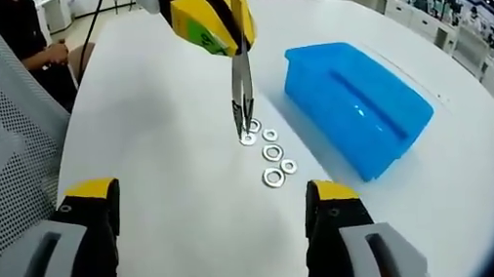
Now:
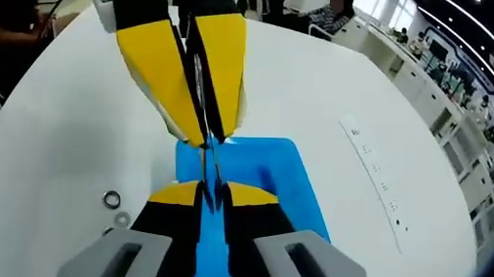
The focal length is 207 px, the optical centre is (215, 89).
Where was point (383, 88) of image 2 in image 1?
[378, 21]
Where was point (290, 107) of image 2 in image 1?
[322, 41]
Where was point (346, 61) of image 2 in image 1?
[340, 8]
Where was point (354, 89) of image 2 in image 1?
[358, 23]
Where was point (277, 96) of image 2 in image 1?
[309, 36]
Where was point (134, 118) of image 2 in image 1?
[222, 70]
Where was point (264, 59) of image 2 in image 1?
[282, 18]
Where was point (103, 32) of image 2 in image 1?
[140, 31]
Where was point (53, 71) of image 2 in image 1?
[114, 67]
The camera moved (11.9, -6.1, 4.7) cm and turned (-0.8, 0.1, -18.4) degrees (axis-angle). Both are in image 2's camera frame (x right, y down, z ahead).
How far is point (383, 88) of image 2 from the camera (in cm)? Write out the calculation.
Same point in image 1: (378, 21)
Lens distortion: too large to triangulate
Estimated depth: about 57.3 cm
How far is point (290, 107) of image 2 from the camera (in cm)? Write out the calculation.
Same point in image 1: (322, 41)
Lens distortion: too large to triangulate
Estimated depth: about 33.6 cm
